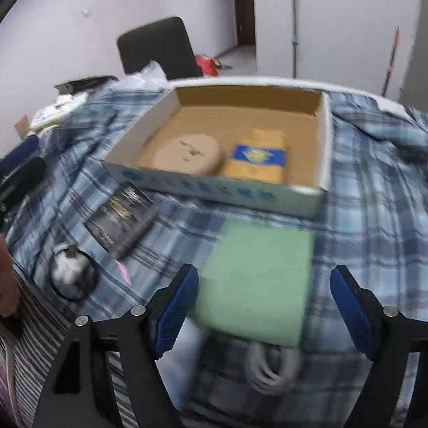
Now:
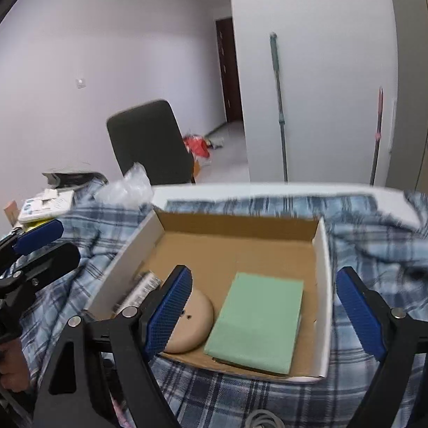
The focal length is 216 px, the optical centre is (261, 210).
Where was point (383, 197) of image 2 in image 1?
[384, 103]
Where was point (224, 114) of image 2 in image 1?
[235, 38]
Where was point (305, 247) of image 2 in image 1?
[309, 118]
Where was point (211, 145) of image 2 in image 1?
[220, 65]
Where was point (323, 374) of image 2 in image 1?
[323, 186]
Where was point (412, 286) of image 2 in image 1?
[405, 166]
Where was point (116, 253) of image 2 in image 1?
[132, 123]
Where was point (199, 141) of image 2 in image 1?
[208, 61]
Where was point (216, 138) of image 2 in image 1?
[226, 60]
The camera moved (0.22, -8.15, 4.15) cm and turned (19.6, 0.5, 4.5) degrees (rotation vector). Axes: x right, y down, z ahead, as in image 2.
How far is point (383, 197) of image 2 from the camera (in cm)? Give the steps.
Same point in image 1: (384, 103)
Lens distortion: too large to triangulate
Depth by eye ~ 35.4 cm
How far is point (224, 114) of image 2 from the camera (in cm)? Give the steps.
Same point in image 1: (235, 38)
Lens distortion: too large to triangulate
Depth by eye ~ 382.4 cm
